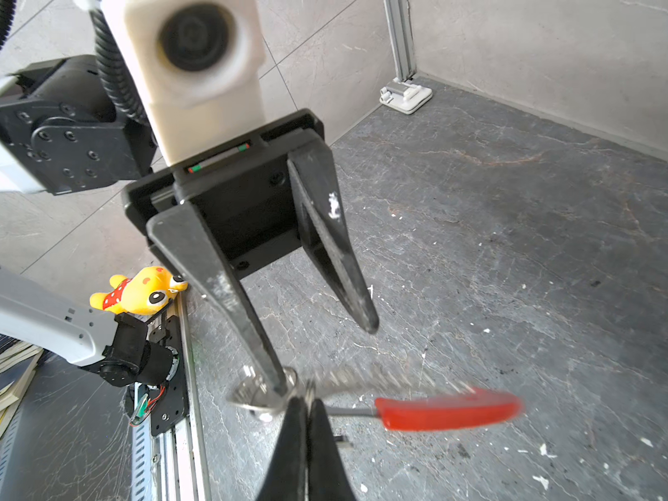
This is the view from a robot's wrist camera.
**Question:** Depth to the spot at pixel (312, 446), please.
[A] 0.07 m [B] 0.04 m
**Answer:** [A]

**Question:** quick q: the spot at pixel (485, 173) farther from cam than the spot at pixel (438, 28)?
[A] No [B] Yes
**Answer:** [A]

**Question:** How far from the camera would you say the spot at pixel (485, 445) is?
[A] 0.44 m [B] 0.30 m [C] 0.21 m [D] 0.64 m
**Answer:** [B]

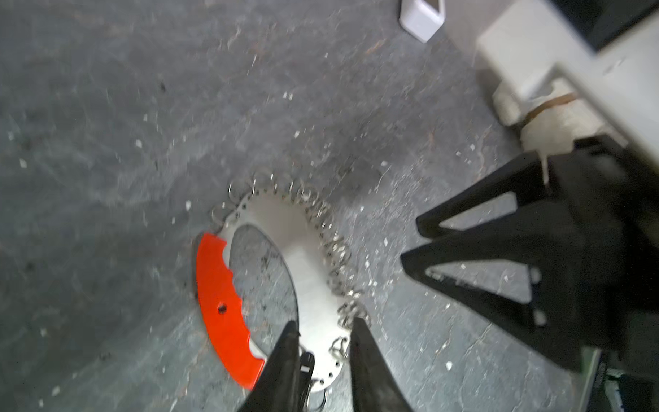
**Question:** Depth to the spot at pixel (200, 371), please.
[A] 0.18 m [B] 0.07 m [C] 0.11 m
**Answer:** [A]

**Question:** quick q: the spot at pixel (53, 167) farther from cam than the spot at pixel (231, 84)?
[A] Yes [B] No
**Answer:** [B]

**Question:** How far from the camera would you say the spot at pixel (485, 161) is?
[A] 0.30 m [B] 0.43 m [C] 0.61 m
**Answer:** [B]

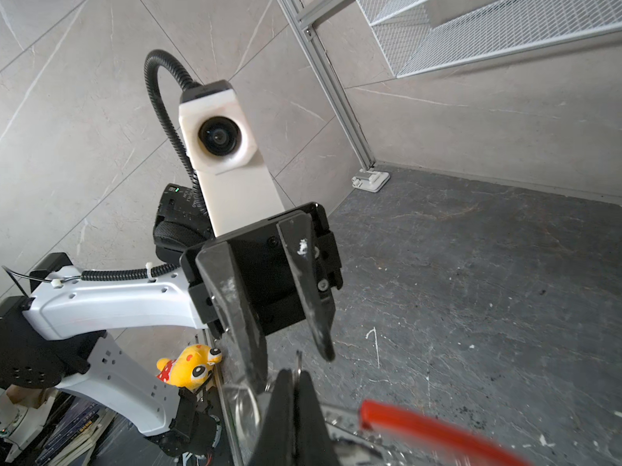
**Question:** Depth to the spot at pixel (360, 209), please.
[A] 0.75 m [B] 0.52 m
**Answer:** [A]

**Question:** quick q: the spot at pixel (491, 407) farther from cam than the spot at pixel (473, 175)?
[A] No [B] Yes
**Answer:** [A]

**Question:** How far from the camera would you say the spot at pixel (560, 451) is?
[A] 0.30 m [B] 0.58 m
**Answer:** [A]

